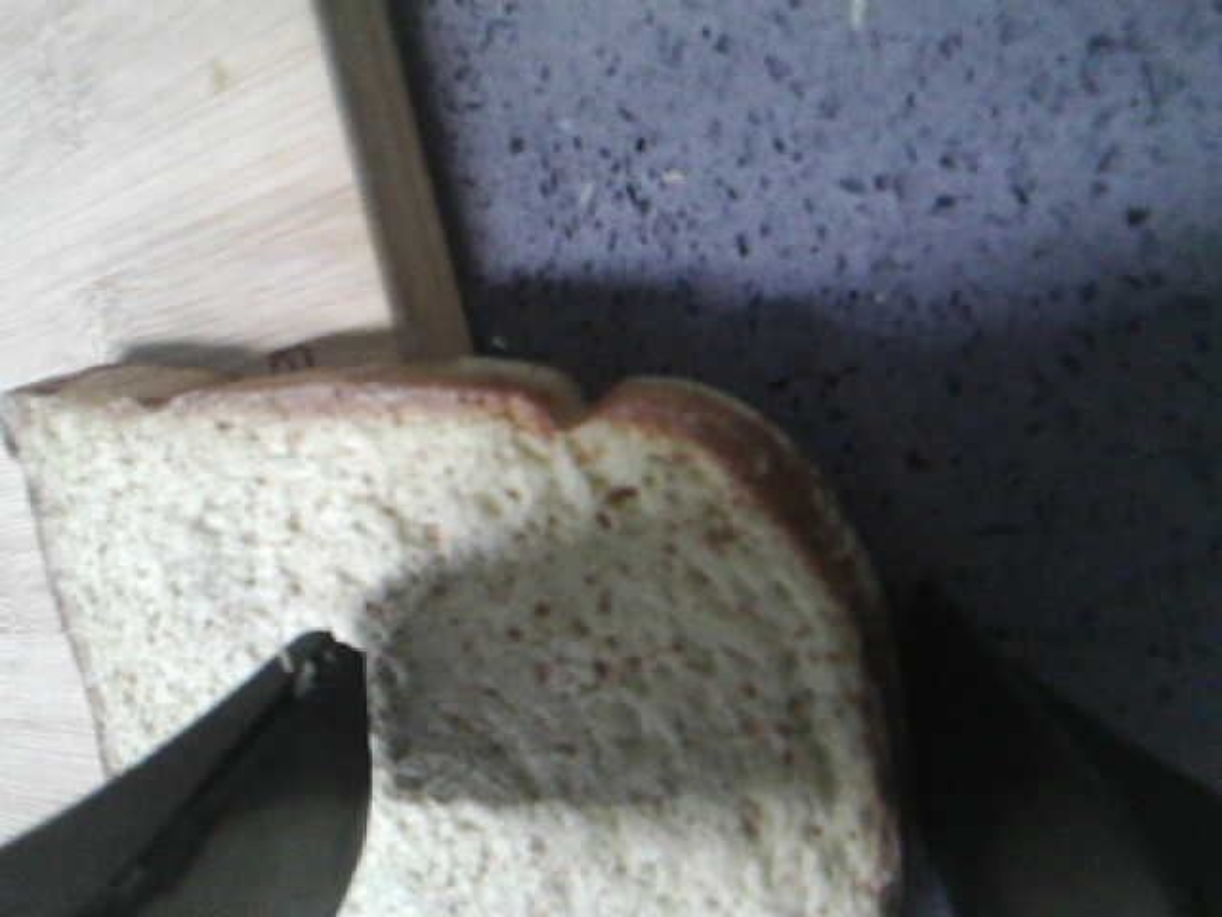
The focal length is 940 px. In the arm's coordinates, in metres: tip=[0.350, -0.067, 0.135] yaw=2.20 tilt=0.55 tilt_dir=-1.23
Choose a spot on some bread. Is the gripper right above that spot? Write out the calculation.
Bread: pixel (613, 612)
Spot straight below the gripper: (629, 694)
Error right in the picture ≈ 0.000 m
Error up in the picture ≈ 0.012 m
Picture right, in the arm's axes = (cos(yaw), sin(yaw)) = (cos(2.20), sin(2.20)) = (-0.589, 0.808)
Picture up, in the arm's axes = (-sin(yaw), cos(yaw)) = (-0.808, -0.589)
Move = error right × picture right + error up × picture up = 0.000 × (-0.589, 0.808) + 0.012 × (-0.808, -0.589) = (-0.010, -0.007) m
New position = tip + move = (0.350, -0.067) + (-0.010, -0.007) = (0.340, -0.074) m
Distance to move = √((-0.010)² + (-0.007)²) = 0.012 m
Lined up (within 0.02 m)? 0.012 < 0.02, so yes
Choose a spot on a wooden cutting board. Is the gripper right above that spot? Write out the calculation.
Wooden cutting board: pixel (197, 214)
Spot straight below the gripper: (629, 694)
Error right in the picture ≈ -0.087 m
Error up in the picture ≈ 0.061 m
Picture right, in the arm's axes = (cos(yaw), sin(yaw)) = (cos(2.20), sin(2.20)) = (-0.589, 0.808)
Picture up, in the arm's axes = (-sin(yaw), cos(yaw)) = (-0.808, -0.589)
Move = error right × picture right + error up × picture up = -0.087 × (-0.589, 0.808) + 0.061 × (-0.808, -0.589) = (0.002, -0.106) m
New position = tip + move = (0.350, -0.067) + (0.002, -0.106) = (0.352, -0.173) m
Distance to move = √(0.002² + (-0.106)²) = 0.106 m
Lined up (within 0.02 m)? 0.106 ≥ 0.02, so no
